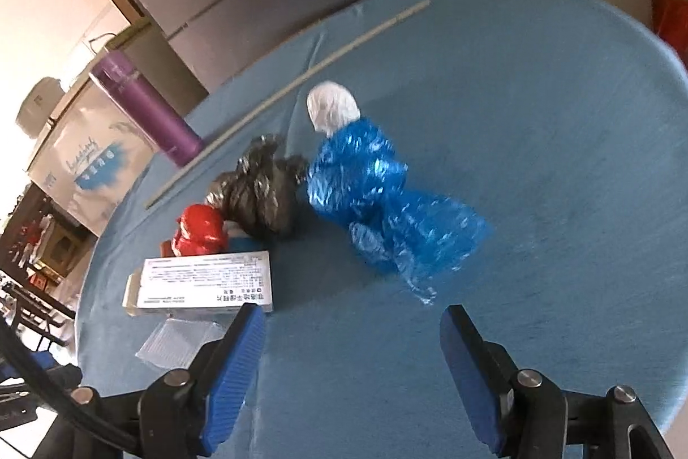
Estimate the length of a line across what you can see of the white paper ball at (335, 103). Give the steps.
Real size: about 4.5 cm
Opposite edges: (310, 119), (351, 94)
Size in pixels = sqrt((351 - 310)^2 + (119 - 94)^2) = 48 px
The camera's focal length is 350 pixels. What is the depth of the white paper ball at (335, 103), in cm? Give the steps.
Distance from the camera = focal length * real size / size in pixels = 350 * 4.5 / 48 = 32.8 cm
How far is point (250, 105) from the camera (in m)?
0.52
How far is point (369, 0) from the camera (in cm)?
61.5
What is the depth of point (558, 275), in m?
0.16
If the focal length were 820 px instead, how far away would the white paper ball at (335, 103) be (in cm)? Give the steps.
Distance from the camera = focal length * real size / size in pixels = 820 * 4.5 / 48 = 76.9 cm
